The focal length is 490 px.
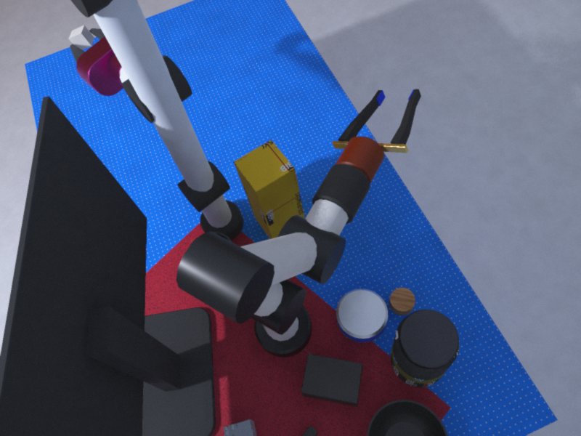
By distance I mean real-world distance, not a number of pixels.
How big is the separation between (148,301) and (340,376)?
1.242 ft

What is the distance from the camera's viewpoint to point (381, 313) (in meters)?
0.80

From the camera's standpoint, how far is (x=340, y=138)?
80.7cm

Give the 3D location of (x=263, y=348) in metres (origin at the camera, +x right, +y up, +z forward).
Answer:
(-0.044, -0.217, 0.810)

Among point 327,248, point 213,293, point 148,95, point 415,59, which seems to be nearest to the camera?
point 213,293

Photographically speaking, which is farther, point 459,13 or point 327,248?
point 459,13

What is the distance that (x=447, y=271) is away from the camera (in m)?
0.85

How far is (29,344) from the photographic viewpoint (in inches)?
18.40

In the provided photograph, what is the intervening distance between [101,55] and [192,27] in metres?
0.60

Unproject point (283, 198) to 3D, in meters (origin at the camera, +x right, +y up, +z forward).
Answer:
(-0.011, 0.032, 0.809)

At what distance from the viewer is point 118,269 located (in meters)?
0.70

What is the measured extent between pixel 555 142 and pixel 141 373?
168.1cm

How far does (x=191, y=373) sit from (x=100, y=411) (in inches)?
9.49

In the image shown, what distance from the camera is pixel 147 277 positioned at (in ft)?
3.01

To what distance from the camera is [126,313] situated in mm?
702

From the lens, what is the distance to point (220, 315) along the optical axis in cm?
86.5

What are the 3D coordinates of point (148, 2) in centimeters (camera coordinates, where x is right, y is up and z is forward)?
(-71.3, 108.1, 243.8)

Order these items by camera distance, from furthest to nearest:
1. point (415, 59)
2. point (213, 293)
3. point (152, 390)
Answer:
point (415, 59)
point (152, 390)
point (213, 293)

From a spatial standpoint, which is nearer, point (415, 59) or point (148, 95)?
point (148, 95)

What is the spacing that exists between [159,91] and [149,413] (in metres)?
0.52

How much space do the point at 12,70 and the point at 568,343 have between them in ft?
8.39

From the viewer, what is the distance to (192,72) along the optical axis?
1.16 metres
